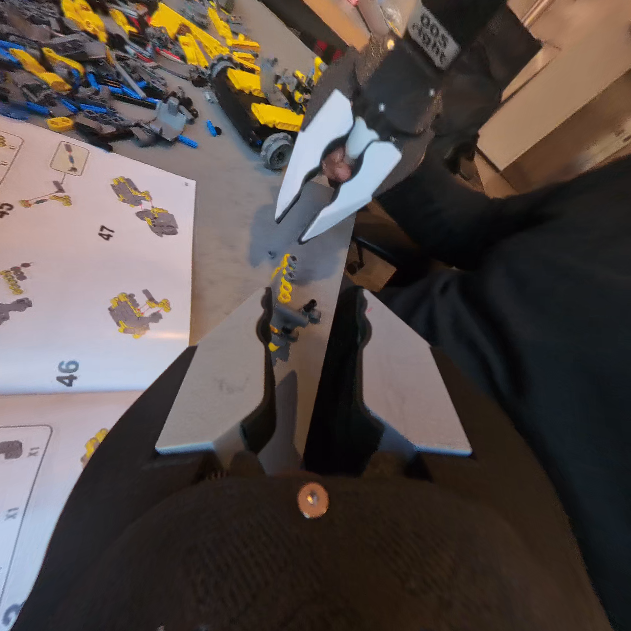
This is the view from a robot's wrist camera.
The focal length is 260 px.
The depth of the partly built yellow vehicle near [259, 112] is 0.27 m.
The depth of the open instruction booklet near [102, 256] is 0.16 m.
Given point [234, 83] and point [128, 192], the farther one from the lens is point [234, 83].
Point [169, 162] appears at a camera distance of 0.23 m.
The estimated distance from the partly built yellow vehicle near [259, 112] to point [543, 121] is 5.68 m.
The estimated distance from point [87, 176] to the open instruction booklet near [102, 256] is 0.07 m.
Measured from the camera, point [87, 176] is 0.18 m away.
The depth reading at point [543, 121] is 3.92 m.
